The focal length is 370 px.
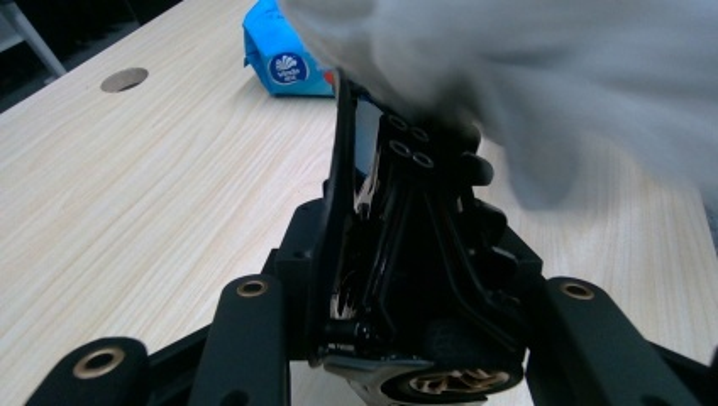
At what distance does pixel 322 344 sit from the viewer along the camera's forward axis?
0.234 ft

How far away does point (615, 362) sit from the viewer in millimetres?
52

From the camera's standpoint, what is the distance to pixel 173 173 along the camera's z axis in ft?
0.943

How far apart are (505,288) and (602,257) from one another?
0.177 m

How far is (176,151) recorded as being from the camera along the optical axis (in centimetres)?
30.5

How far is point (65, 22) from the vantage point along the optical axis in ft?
5.838

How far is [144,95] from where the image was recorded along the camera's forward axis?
1.205ft

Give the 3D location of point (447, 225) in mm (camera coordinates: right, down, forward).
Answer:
(18, 4, 73)

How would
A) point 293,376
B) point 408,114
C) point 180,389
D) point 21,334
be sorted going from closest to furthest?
1. point 180,389
2. point 408,114
3. point 293,376
4. point 21,334

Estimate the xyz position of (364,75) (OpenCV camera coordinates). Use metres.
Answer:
(0.001, -0.030, 0.085)

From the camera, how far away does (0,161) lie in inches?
12.48

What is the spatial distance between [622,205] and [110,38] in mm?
2431

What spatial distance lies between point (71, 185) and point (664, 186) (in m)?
0.431

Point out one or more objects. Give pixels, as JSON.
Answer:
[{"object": "wipe", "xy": [525, 92]}]

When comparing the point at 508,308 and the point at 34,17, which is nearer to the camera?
the point at 508,308

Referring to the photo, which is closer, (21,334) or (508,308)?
(508,308)

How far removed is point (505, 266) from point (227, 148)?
0.274 metres

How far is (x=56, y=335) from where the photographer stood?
207 millimetres
